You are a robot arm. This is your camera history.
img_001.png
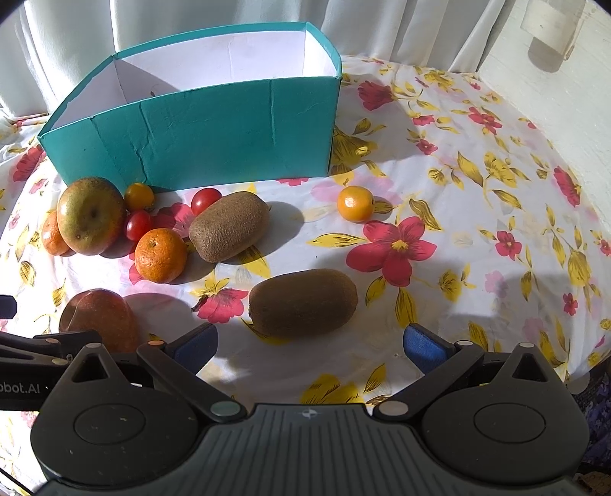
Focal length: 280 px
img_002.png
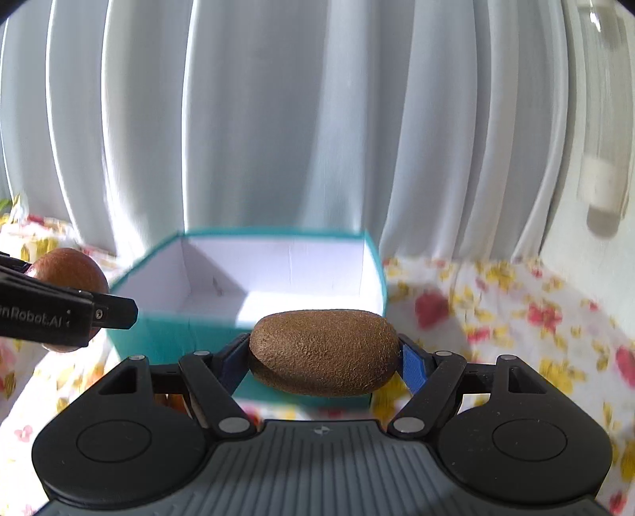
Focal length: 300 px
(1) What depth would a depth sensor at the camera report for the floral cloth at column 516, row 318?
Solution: approx. 39 cm
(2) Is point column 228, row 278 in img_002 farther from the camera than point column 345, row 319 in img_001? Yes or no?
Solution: yes
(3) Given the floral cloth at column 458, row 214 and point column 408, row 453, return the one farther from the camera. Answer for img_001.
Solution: the floral cloth at column 458, row 214
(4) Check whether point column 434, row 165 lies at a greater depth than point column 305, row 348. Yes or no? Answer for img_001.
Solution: yes
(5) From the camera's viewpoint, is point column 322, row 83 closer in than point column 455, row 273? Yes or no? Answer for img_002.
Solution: yes
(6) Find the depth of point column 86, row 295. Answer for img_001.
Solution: approx. 16 cm
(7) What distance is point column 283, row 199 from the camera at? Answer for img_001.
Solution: approx. 26 cm
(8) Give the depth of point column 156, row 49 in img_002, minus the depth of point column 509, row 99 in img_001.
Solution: -11 cm
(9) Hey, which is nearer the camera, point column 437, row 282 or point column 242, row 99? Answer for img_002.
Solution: point column 242, row 99
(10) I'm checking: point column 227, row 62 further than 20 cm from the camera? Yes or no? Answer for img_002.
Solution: yes
